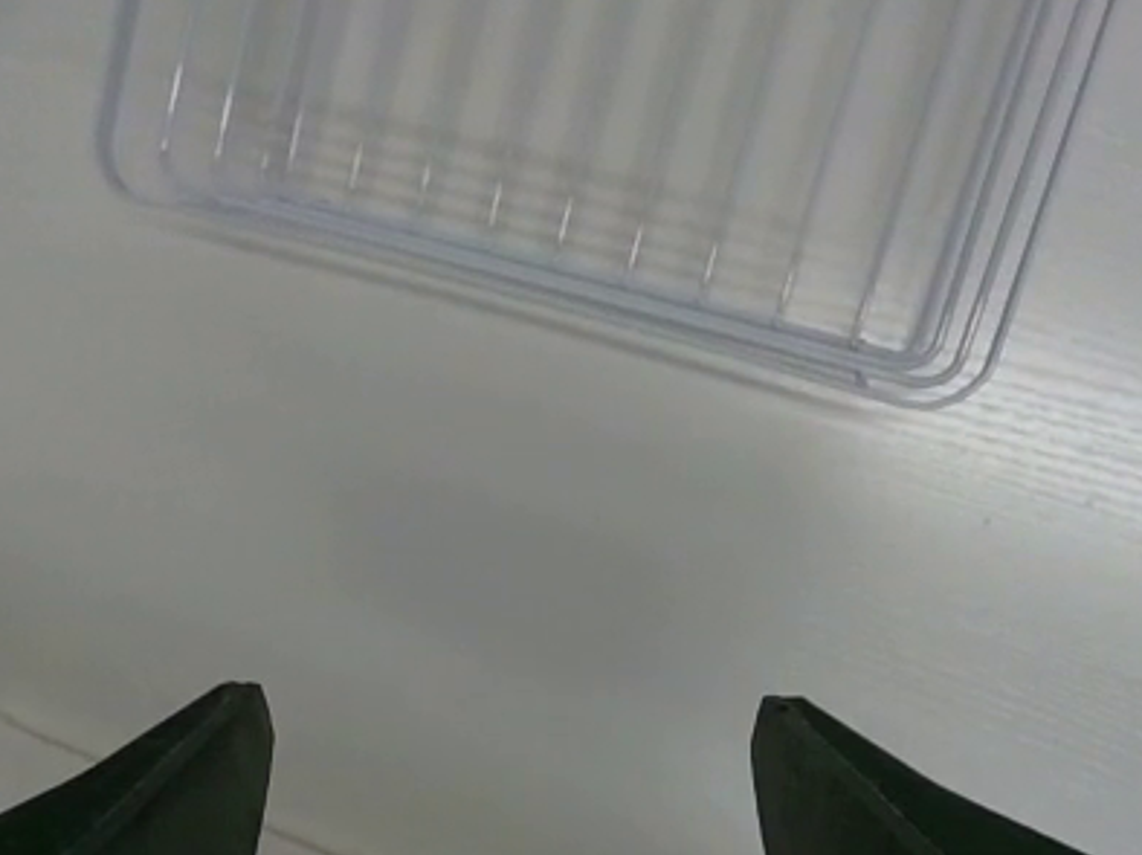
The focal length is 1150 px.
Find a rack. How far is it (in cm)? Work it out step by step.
Location: (575, 73)
Endpoints: (99, 124), (1073, 124)
Apparent span = 1073 - 99 = 974 px
Real span ≈ 40.8 cm
Distance from the camera = focal length × real span / apparent span = 1150 × 40.8 / 974 = 48.2 cm
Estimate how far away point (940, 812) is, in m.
0.100
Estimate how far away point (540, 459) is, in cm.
48.3
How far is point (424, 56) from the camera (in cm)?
47.5
